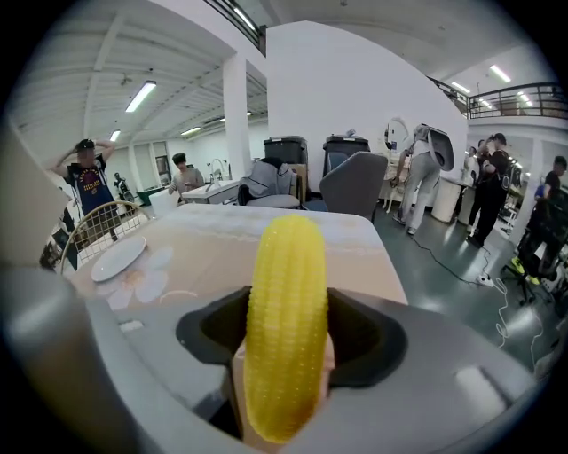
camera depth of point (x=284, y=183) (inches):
49
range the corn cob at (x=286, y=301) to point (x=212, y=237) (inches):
9
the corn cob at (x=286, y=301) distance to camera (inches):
3
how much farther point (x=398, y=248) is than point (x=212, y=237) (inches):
36
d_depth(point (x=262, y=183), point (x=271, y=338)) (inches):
47
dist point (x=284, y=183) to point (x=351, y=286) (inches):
47
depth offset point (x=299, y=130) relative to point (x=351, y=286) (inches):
77
